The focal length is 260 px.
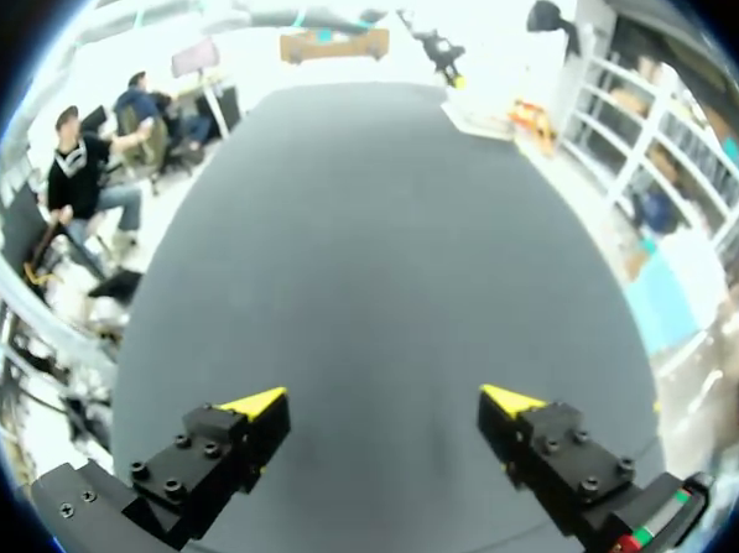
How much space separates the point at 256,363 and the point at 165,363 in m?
0.11

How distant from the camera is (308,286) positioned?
25.8 cm

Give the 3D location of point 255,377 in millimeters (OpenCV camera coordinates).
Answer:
(-100, 86, 202)

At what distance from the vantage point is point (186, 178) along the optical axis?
1.77 metres

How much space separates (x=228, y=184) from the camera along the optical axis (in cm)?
37.0

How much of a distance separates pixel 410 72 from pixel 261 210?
2.67 metres

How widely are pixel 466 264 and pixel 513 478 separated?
0.24 meters

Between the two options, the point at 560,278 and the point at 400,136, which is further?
the point at 400,136

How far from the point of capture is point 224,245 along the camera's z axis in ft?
0.95

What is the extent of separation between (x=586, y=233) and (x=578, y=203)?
2.09 metres

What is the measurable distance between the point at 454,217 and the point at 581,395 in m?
0.27

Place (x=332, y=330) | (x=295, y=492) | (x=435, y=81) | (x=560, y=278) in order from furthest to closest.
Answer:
(x=435, y=81)
(x=560, y=278)
(x=332, y=330)
(x=295, y=492)

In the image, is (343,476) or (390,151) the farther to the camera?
(390,151)

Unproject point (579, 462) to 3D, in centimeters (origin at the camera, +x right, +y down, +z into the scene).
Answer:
(5.6, 4.9, 4.0)

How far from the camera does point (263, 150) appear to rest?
436mm

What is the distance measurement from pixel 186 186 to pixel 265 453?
2.35 m

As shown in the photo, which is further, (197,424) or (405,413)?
(405,413)

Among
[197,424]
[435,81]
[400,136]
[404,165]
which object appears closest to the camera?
[197,424]

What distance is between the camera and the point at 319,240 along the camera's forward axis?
0.29m

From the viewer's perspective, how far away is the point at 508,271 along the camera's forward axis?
0.907 ft

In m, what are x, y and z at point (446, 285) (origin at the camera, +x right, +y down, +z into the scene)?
(0.078, 0.008, 0.262)

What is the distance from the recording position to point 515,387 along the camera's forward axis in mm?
199

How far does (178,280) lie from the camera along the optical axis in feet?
0.85
